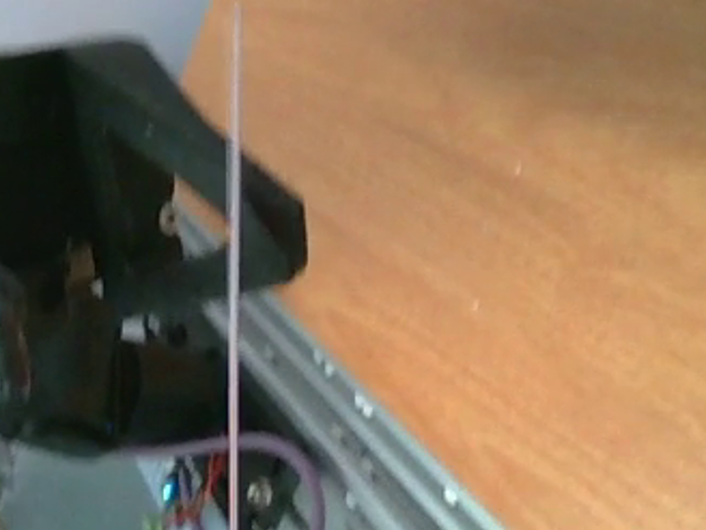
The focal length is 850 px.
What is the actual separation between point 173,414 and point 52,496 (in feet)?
0.98

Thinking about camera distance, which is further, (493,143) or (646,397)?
(493,143)

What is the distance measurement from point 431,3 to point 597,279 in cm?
18.2

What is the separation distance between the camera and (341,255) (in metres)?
0.46

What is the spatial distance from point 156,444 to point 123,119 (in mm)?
338

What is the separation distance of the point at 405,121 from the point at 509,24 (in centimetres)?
7.0

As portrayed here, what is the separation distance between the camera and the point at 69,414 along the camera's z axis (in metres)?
0.41

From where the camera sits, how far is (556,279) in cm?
34.6

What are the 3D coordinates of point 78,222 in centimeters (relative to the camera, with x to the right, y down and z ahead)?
(-6.7, -1.0, 20.1)

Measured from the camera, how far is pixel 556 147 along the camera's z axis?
360 millimetres

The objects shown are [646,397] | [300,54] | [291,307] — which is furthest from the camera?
[300,54]

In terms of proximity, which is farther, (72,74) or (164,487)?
(164,487)

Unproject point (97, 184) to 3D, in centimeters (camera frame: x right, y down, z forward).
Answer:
(-5.7, -1.8, 18.5)

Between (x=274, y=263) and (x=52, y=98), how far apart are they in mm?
72

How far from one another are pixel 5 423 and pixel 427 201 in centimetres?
23.7

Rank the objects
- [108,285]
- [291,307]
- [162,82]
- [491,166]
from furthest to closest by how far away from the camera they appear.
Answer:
[291,307] > [491,166] > [108,285] > [162,82]

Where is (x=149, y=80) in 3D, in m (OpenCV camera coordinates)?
(-0.042, -0.038, 0.174)

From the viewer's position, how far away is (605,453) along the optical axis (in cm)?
31.3

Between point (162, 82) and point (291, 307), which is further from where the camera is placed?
point (291, 307)

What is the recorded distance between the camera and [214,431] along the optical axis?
484mm

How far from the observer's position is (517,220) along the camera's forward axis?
1.207 feet

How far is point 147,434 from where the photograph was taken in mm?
464

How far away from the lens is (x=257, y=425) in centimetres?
47.1
